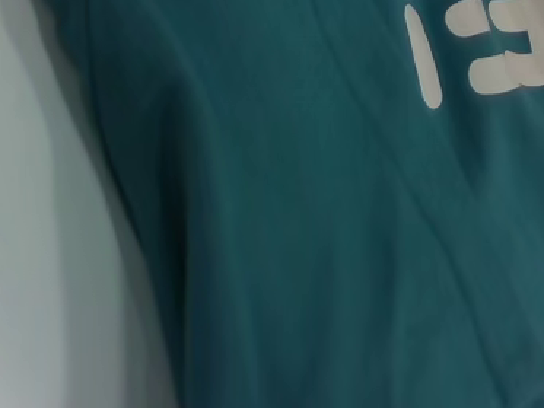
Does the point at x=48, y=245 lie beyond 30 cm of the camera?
no
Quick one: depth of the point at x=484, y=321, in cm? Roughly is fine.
about 27 cm
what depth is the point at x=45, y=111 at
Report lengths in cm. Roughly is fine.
about 19 cm
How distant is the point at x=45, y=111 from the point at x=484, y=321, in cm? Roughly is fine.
about 15 cm
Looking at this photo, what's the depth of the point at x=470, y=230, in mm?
about 279 mm
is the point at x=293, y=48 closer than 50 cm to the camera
yes
